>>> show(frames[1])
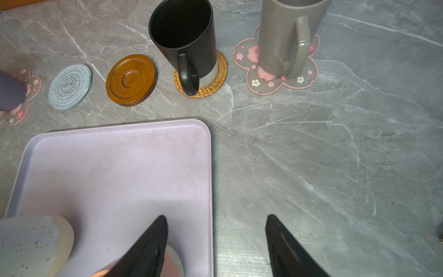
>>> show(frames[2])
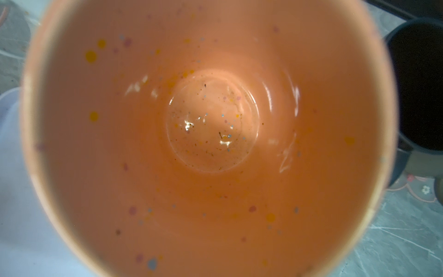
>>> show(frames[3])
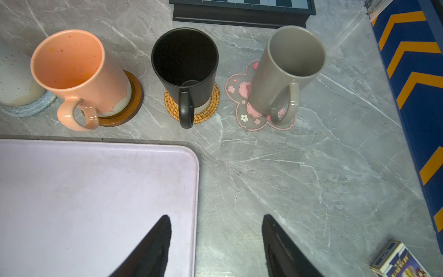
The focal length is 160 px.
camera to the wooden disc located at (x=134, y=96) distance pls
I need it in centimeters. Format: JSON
{"estimate_cm": 29.0}
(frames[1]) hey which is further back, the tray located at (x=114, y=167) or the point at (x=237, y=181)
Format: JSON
{"estimate": "tray located at (x=114, y=167)"}
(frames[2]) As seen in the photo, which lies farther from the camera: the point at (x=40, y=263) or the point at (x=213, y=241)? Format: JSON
{"estimate": "point at (x=40, y=263)"}
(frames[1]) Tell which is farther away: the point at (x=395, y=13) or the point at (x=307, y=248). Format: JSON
{"estimate": "point at (x=395, y=13)"}
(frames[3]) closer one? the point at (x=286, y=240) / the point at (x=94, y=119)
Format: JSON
{"estimate": "point at (x=286, y=240)"}
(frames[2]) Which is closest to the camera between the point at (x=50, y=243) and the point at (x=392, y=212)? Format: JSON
{"estimate": "point at (x=50, y=243)"}
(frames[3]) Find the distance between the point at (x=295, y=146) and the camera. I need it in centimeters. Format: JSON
{"estimate_cm": 29.3}
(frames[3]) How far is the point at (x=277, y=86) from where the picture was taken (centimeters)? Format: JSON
{"estimate_cm": 22.1}
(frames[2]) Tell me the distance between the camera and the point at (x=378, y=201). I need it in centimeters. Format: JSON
{"estimate_cm": 5.4}
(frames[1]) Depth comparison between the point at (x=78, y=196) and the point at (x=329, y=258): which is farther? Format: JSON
{"estimate": "point at (x=78, y=196)"}
